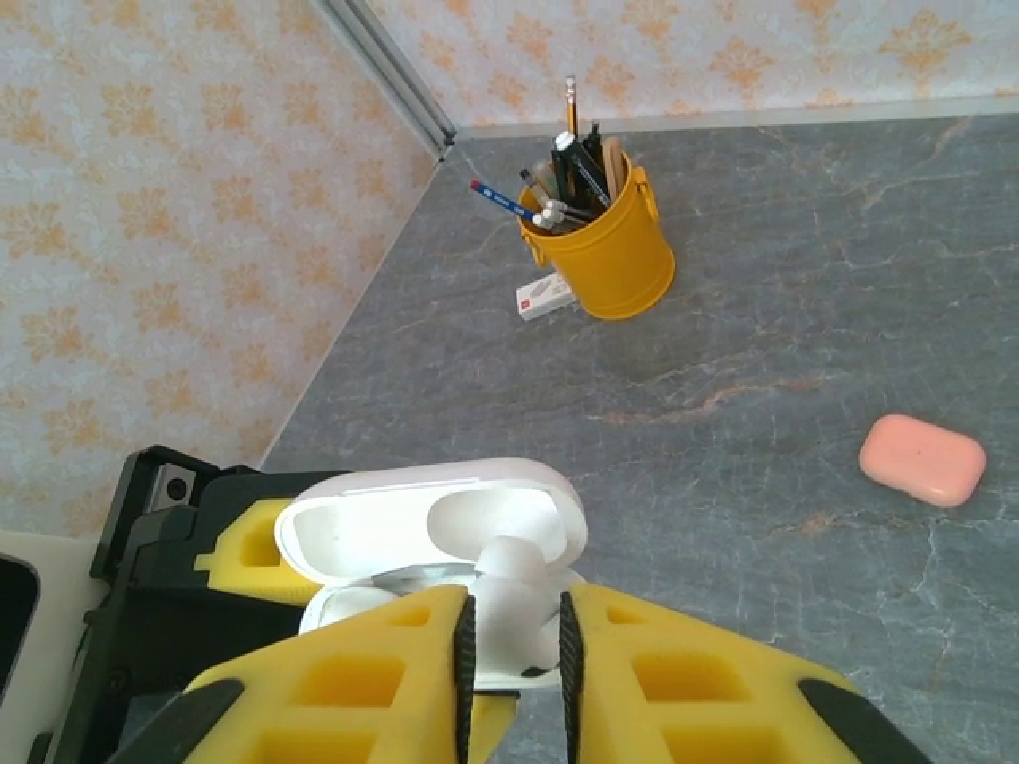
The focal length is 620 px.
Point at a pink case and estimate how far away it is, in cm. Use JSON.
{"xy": [925, 460], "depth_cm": 35.8}
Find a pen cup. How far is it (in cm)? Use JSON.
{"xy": [616, 263], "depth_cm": 48.5}
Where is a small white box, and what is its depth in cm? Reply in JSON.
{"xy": [543, 295], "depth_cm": 57.8}
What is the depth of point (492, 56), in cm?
70.7
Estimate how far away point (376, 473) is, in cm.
12.1
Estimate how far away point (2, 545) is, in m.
0.135
